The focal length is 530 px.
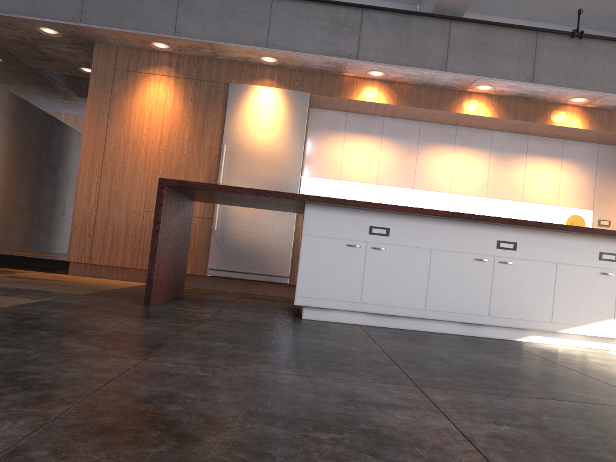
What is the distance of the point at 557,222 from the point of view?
23.9 ft

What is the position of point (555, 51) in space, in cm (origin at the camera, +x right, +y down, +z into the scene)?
(255, -217, 604)

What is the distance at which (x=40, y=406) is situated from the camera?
1408 millimetres

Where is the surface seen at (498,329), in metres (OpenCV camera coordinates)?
(1.36, 0.70, 4.31)

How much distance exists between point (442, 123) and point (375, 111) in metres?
0.93

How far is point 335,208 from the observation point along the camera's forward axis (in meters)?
4.19

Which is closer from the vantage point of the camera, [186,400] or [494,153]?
[186,400]

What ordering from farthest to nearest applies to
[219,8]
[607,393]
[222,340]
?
[219,8] → [222,340] → [607,393]

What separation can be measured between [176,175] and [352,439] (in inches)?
209

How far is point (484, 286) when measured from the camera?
13.9 feet

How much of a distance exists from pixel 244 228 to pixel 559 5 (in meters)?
4.79

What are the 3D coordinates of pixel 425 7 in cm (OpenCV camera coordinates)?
(116, -290, 658)

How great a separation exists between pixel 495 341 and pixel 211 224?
11.7ft

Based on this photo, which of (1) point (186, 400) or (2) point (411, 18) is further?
(2) point (411, 18)

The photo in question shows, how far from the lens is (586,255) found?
431cm

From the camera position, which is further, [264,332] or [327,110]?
[327,110]

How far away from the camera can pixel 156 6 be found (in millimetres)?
5772

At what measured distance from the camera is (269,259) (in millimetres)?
6186

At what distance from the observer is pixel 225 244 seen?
6.17m

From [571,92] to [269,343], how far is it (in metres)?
5.06

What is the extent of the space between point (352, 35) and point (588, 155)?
359cm

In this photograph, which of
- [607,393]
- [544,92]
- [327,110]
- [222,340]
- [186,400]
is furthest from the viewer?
[327,110]

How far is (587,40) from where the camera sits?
607 cm
